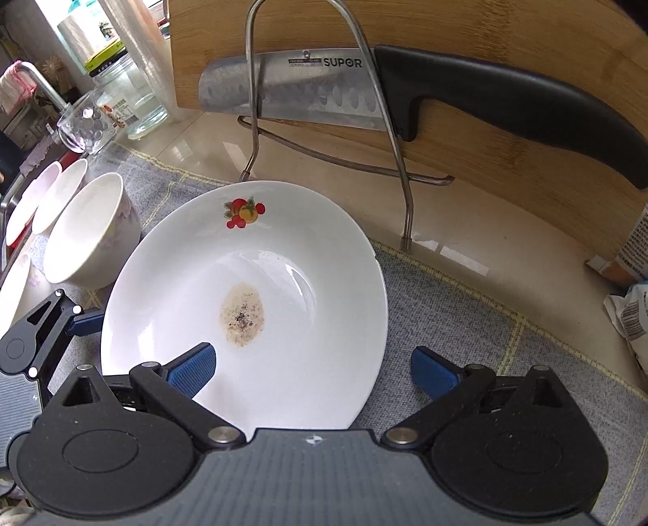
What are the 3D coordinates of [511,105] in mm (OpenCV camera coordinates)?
(76, -66, 83)

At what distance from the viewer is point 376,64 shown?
0.108 meters

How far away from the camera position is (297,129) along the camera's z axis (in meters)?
0.258

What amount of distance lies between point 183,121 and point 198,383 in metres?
0.358

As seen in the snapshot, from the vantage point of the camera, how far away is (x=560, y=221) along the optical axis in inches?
4.31

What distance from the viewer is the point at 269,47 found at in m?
0.144

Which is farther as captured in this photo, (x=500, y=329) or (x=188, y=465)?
(x=500, y=329)

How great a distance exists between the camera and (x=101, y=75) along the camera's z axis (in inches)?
10.23

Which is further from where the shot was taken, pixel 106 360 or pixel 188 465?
pixel 106 360

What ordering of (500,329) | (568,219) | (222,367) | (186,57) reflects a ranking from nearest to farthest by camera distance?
(568,219) < (500,329) < (222,367) < (186,57)

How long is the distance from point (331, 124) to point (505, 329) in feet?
0.510

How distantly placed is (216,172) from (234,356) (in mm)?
175

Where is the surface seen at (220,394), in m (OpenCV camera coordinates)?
(-0.056, 0.069, 0.163)

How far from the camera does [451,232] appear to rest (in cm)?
18.0

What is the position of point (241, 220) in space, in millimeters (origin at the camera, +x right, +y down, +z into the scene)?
(-50, -39, 203)

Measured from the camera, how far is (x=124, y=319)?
7.06 inches

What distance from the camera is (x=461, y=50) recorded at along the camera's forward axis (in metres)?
0.093

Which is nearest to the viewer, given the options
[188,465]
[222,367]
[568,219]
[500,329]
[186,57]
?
[188,465]

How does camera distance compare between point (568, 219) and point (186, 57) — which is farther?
point (186, 57)

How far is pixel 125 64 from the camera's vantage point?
10.42 inches

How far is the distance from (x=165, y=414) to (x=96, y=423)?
0.064ft

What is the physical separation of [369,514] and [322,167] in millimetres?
229

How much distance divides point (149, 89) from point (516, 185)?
0.426m
